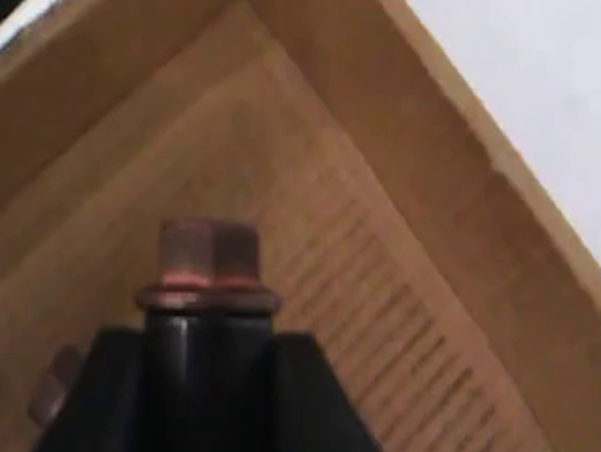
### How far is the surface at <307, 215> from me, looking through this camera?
25.9 cm

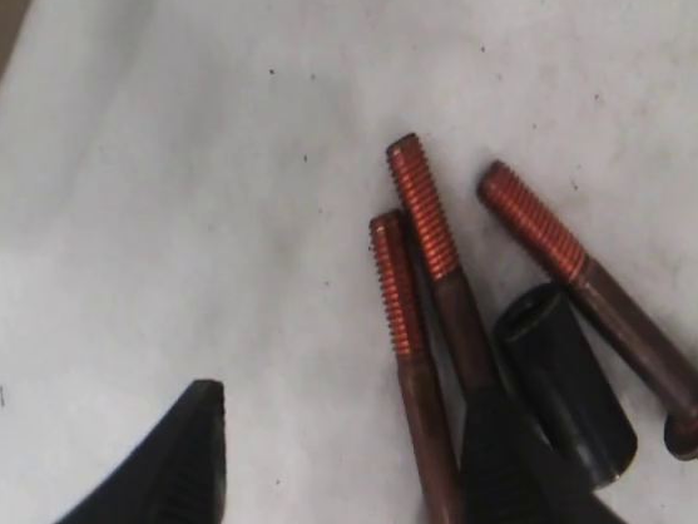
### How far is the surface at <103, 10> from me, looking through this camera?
15.6 cm

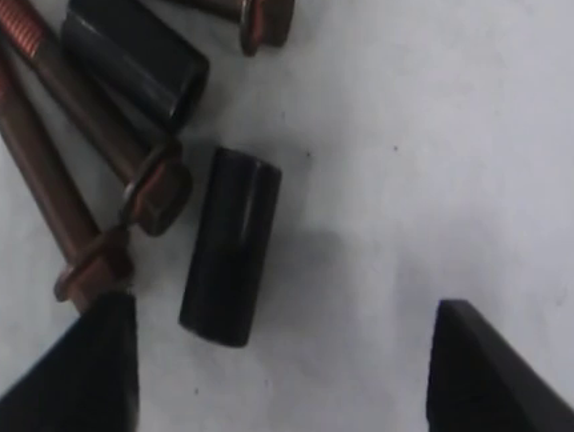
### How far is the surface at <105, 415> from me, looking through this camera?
10.2 cm

